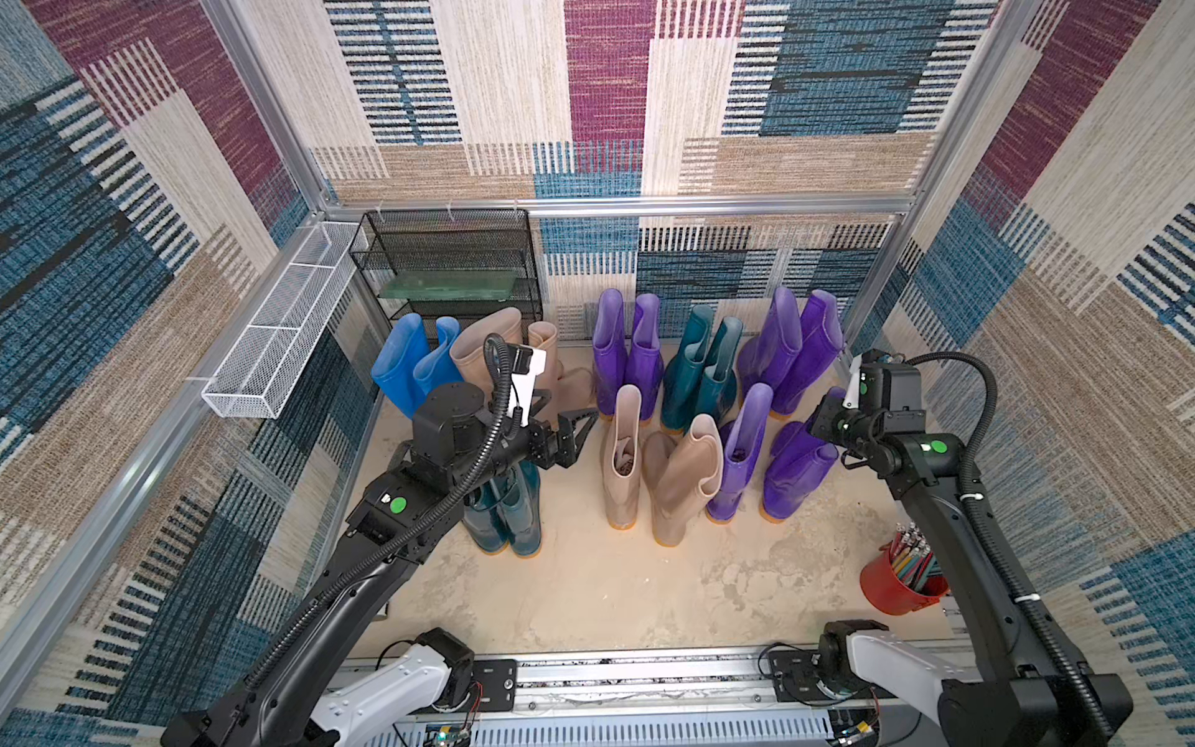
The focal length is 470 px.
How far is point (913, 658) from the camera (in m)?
0.547
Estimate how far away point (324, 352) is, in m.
0.971
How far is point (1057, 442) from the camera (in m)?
0.693
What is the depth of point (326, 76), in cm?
78.2
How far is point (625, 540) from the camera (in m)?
0.906
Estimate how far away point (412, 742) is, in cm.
70.9
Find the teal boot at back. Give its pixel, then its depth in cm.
(681, 373), 86.5 cm
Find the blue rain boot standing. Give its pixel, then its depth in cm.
(402, 352), 84.2 cm
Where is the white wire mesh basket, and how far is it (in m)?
(257, 376), 0.720 m
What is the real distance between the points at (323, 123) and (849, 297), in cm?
118.4
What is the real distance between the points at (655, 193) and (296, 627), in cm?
89.9
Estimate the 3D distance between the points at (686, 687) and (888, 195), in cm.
100.1
